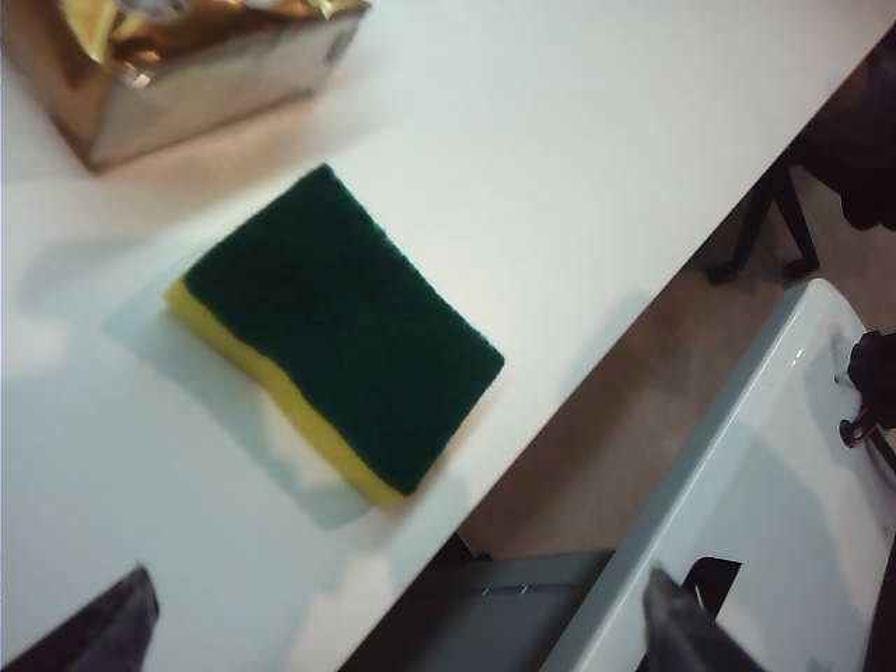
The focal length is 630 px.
How far does the arm still need to advance before the fingertips are even with the sponge at (x=305, y=297)?
[A] 38 cm [B] 22 cm [C] 65 cm [D] 13 cm
[D]
Which direction and how far sideways to align the fingertips with the sponge at (x=305, y=297)?
[A] left: 4 cm [B] right: 4 cm
[A]
